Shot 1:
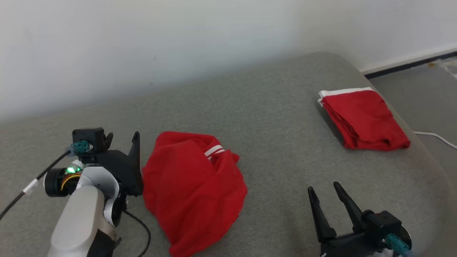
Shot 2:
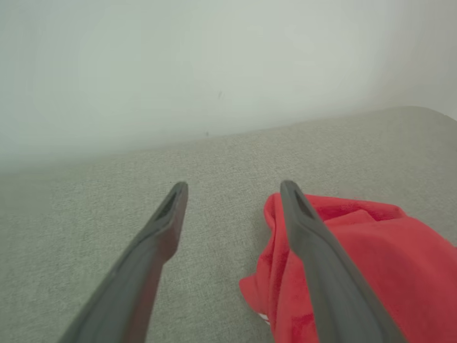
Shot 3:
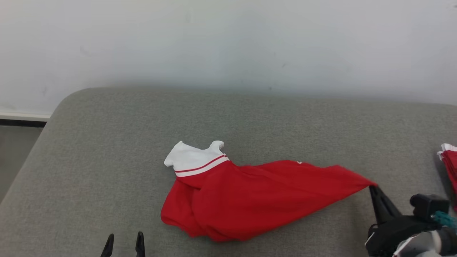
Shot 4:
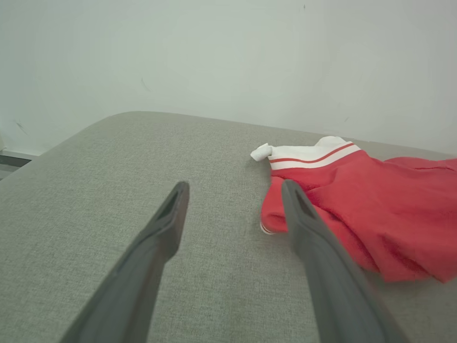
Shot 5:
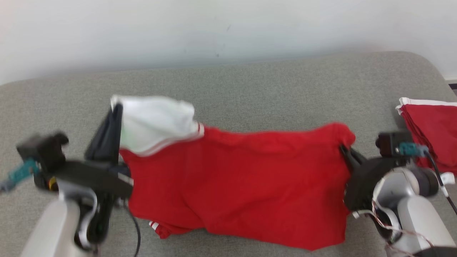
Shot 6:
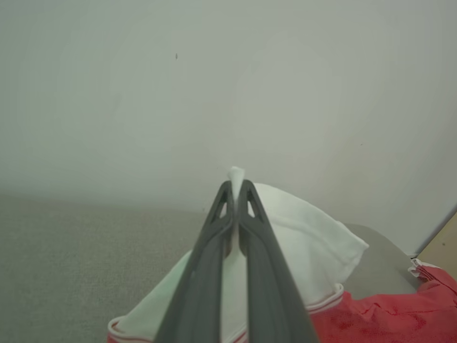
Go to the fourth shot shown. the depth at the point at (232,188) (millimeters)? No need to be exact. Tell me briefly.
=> 281 mm.
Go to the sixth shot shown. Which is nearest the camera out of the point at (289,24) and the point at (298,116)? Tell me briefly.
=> The point at (289,24), it seems.
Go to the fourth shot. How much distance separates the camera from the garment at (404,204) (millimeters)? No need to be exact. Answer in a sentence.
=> It's roughly 206 mm from the lens.
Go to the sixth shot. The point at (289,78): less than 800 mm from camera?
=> yes
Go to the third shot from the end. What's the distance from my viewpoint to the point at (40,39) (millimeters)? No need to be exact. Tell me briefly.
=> 644 mm or so.
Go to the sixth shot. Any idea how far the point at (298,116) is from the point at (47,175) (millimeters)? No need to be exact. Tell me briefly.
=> About 571 mm.
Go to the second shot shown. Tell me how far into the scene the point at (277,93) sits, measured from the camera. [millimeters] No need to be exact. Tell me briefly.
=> About 509 mm.
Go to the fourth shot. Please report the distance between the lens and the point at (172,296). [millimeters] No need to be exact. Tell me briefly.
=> 179 mm or so.
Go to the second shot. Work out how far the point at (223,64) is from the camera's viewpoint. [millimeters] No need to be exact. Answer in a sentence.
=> The depth is 432 mm.
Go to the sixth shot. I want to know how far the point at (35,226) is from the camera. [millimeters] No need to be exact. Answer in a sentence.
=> Its depth is about 306 mm.
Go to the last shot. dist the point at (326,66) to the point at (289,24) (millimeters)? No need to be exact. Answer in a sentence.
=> The distance is about 140 mm.
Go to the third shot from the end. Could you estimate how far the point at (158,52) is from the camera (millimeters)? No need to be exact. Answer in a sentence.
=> The depth is 625 mm.
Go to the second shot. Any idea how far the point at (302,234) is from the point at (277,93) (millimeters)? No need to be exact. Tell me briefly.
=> Looks like 478 mm.
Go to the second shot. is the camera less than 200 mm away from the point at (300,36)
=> no
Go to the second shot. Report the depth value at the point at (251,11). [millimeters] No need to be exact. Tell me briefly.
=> Somewhere near 387 mm.
